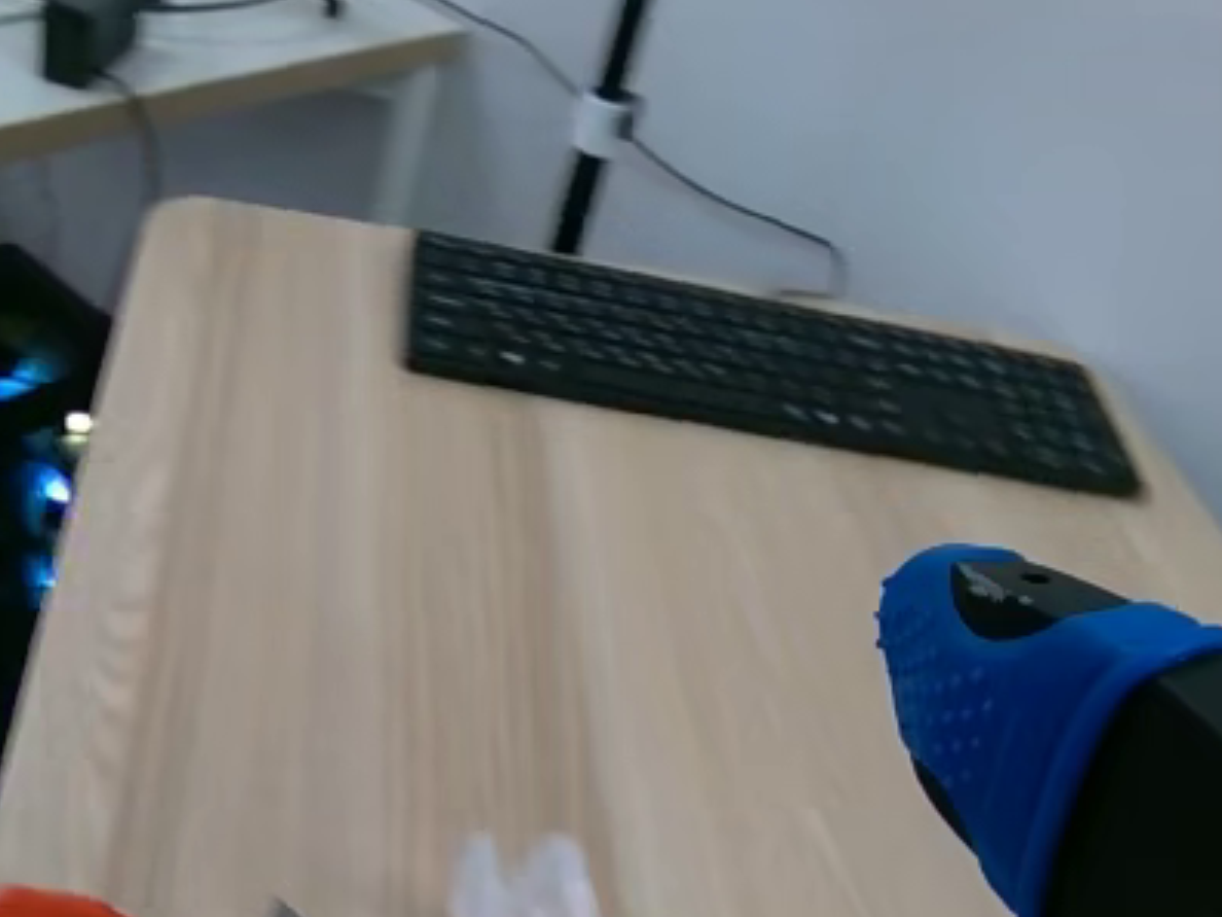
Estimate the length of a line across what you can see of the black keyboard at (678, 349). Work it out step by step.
True span ≈ 40.8 cm
Edges: (412, 301), (1116, 430)
Span in the image = √((1116 − 412)² + (430 − 301)²) = 716 px
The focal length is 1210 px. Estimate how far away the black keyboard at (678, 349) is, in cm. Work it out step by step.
Distance = focal length × true span / span in the image = 1210 × 40.8 / 716 = 68.9 cm
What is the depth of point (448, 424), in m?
0.573
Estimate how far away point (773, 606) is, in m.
0.529
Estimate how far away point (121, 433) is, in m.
0.514
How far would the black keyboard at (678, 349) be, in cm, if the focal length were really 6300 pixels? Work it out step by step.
Distance = focal length × true span / span in the image = 6300 × 40.8 / 716 = 359.0 cm
